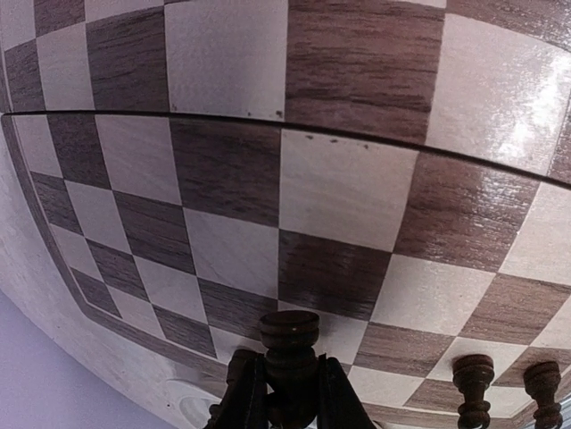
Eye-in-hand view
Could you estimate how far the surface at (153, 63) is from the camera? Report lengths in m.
0.069 metres from the camera.
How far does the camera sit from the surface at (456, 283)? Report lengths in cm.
Somewhere near 7.7 centimetres.
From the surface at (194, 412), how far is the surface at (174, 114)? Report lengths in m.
I'd say 0.272 metres.
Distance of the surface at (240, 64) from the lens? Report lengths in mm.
Approximately 63 millimetres.
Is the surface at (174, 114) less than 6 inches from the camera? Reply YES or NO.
YES
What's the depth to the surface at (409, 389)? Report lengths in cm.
Estimated at 11.2 centimetres.
